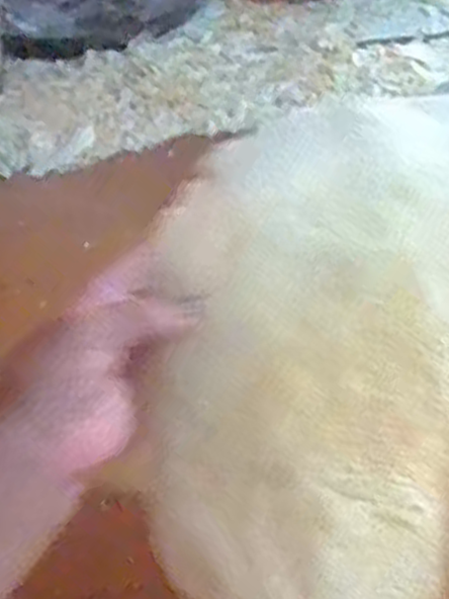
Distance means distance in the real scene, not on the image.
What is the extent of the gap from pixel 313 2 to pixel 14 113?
19.29 inches

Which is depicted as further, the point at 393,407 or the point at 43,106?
the point at 43,106

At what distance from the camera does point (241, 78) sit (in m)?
1.084

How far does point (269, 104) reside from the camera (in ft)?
3.417

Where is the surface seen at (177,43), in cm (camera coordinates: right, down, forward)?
(-6.5, -35.6, 114.1)

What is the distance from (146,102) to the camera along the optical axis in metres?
1.062

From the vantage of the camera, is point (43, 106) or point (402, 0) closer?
point (43, 106)

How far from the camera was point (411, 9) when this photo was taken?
119.0 cm

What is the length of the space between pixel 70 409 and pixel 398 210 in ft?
0.633

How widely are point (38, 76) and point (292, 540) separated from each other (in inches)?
35.36

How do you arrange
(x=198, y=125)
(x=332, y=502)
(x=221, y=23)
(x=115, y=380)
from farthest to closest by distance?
(x=221, y=23), (x=198, y=125), (x=115, y=380), (x=332, y=502)

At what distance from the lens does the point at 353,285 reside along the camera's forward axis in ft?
1.293

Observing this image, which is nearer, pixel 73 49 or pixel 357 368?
pixel 357 368

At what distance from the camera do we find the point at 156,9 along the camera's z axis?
3.967ft

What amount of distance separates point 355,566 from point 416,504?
39 mm

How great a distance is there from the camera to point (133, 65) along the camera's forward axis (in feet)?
3.629

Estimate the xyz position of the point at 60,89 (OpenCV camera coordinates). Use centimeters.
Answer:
(-21.4, -27.4, 107.6)

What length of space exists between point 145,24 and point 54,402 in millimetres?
923

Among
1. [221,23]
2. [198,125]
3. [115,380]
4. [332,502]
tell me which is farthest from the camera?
[221,23]

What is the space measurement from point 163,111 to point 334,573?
32.00 inches

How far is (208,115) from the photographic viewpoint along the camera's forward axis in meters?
1.044

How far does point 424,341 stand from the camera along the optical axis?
385 mm

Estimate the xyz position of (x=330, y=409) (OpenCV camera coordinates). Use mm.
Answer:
(48, 50, 364)
